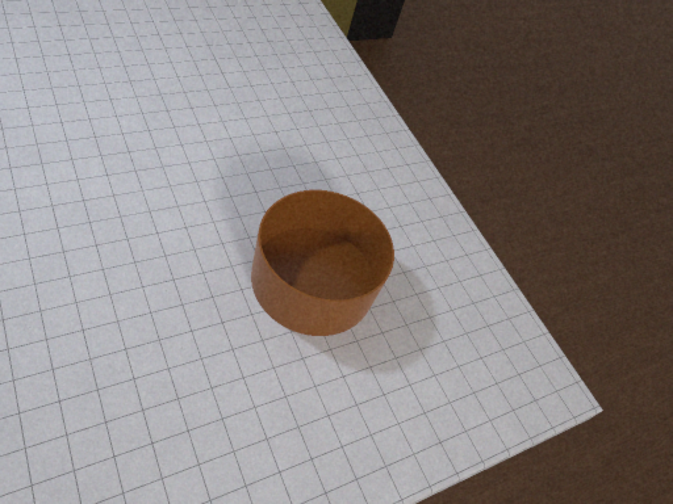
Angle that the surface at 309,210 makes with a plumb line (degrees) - 1 deg
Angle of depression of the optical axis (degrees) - 51 deg
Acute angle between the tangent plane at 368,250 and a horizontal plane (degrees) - 88 deg
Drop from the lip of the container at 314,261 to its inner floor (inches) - 2.4 inches
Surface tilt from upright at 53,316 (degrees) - 90 deg
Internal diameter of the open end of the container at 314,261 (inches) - 5.1 inches
